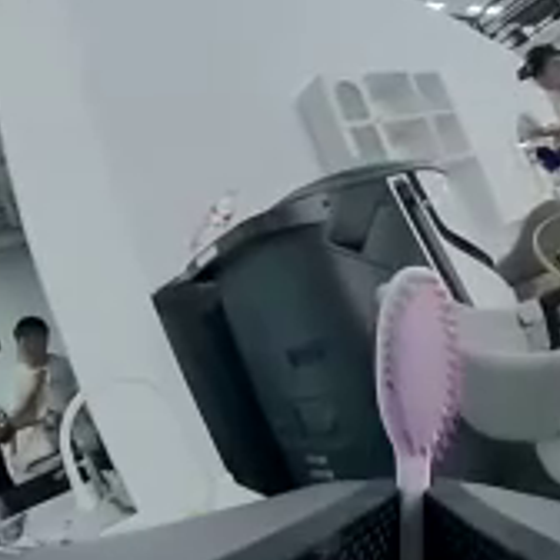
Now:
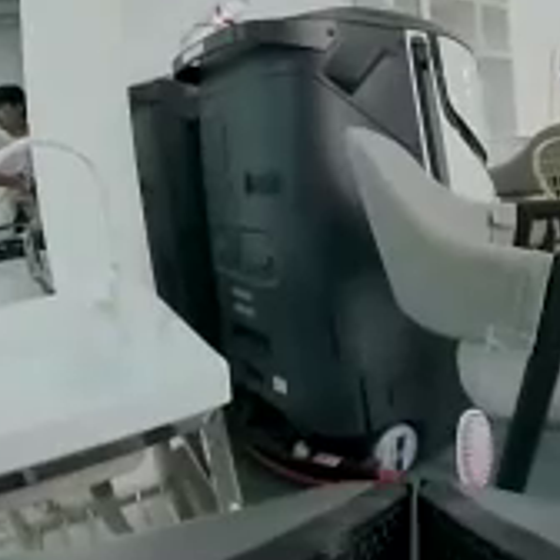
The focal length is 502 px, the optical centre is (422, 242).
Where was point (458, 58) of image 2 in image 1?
[436, 182]
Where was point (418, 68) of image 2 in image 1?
[408, 206]
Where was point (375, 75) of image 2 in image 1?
[375, 227]
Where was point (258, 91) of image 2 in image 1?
[276, 274]
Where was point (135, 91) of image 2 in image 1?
[157, 299]
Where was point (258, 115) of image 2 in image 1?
[283, 295]
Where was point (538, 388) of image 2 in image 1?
out of view
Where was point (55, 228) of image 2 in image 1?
[116, 449]
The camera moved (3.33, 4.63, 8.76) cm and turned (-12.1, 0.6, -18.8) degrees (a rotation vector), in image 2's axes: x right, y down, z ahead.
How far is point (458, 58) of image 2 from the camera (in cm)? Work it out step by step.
In image 1: (436, 182)
Lens distortion: too large to triangulate
Estimated depth: about 120.0 cm
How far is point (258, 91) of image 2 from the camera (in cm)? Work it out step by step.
In image 1: (276, 274)
Lens distortion: too large to triangulate
Estimated depth: about 99.0 cm
